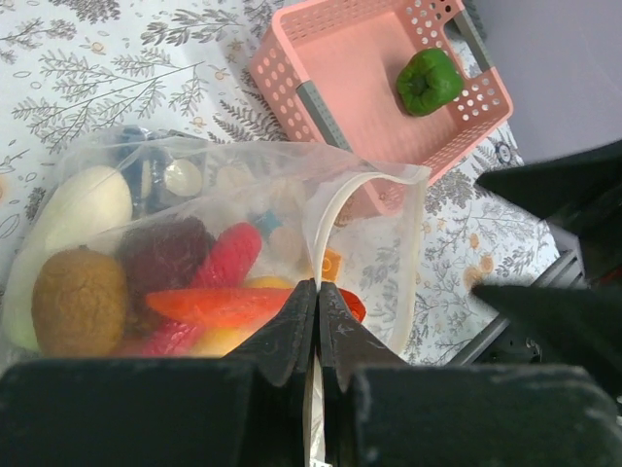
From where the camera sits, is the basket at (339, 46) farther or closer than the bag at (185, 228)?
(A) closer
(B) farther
B

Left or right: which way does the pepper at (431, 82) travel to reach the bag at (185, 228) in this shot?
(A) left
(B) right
A

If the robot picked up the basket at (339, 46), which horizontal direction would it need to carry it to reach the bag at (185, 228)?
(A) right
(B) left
B

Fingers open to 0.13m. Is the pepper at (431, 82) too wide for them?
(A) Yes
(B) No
B

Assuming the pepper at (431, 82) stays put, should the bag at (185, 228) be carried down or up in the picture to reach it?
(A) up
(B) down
A

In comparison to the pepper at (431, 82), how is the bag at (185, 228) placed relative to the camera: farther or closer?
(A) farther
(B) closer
B

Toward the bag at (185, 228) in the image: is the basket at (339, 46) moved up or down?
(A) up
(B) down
B

